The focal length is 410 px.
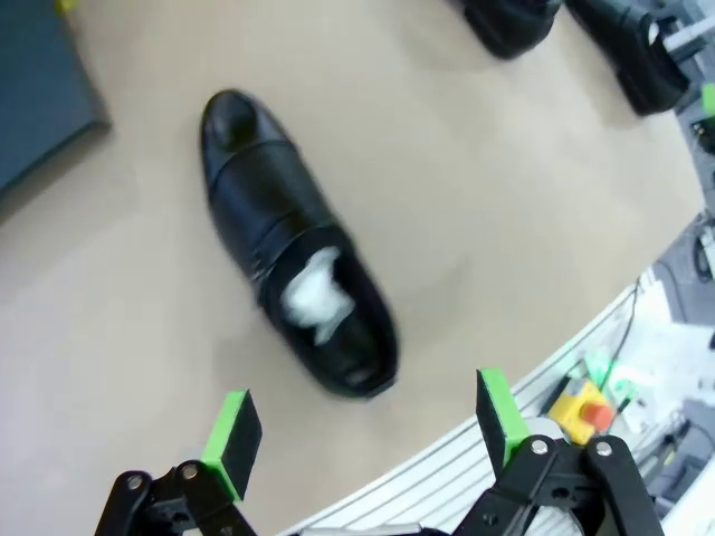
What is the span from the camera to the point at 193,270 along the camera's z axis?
32.8 centimetres

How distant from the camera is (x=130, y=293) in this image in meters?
0.315

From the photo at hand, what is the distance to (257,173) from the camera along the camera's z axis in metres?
0.291

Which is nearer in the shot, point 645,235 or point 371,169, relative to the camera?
point 371,169

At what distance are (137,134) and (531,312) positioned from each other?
42.6 cm

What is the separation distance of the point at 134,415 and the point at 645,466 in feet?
2.822

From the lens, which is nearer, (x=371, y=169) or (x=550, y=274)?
(x=371, y=169)

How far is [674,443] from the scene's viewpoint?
61.2 centimetres

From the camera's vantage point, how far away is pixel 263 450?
0.337 meters

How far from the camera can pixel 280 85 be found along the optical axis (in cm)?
34.7

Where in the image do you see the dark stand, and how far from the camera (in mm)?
[35, 88], 227 mm

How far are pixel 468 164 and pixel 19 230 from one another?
1.474 ft

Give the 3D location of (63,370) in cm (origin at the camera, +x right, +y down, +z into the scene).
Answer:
(-27.2, 8.8, 29.6)

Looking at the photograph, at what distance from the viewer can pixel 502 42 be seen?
36.9 centimetres

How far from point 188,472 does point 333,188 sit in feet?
0.969

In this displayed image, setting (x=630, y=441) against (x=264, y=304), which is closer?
(x=264, y=304)

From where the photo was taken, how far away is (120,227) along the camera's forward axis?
1.028 ft

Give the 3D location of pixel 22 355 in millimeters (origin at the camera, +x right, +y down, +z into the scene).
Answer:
(-320, 78, 286)
